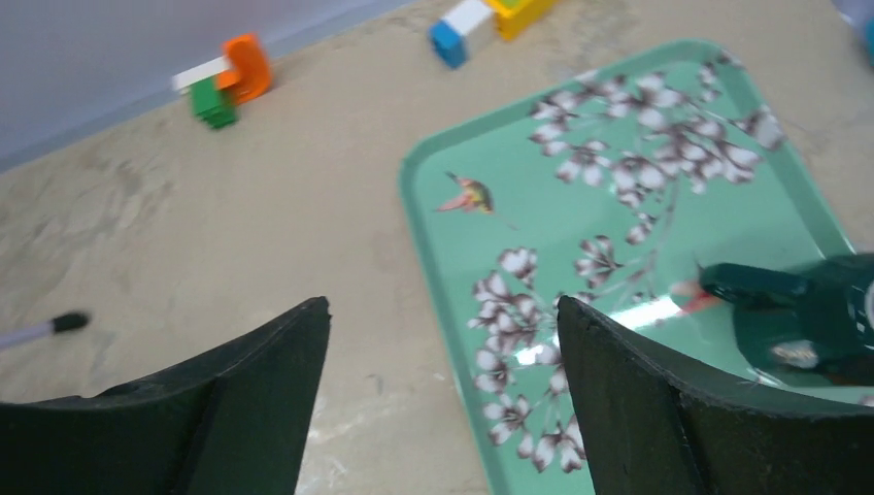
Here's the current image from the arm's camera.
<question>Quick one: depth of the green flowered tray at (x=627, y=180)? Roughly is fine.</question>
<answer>38 centimetres, roughly.</answer>
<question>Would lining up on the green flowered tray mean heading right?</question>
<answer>yes</answer>
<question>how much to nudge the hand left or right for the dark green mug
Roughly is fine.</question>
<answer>About 21 centimetres right, I think.</answer>
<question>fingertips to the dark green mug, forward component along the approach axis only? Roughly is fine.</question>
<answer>Roughly 7 centimetres ahead of the tips.</answer>
